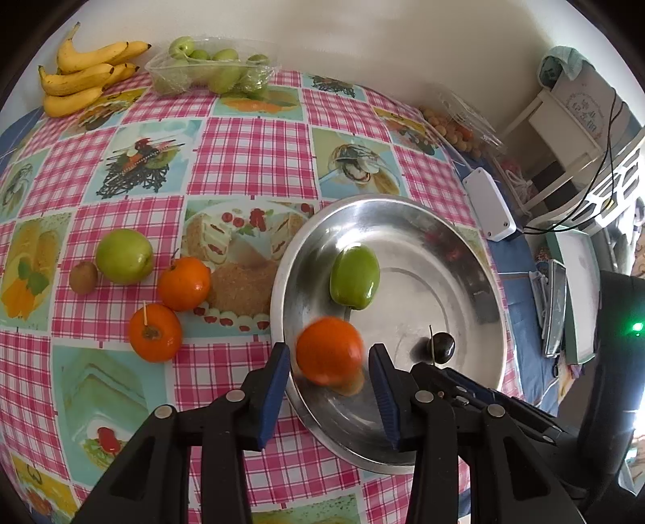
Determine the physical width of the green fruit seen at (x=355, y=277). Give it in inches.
Probably around 1.4 in.

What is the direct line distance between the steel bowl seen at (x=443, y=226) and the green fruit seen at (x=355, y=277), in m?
My estimate is 0.127 m.

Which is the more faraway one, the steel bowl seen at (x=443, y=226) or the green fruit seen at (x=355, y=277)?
The more distant is the steel bowl.

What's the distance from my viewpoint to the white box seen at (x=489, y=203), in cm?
Estimated at 30.1 cm.

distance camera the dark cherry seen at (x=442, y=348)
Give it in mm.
189 mm.

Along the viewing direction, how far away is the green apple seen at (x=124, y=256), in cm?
11.9 cm.

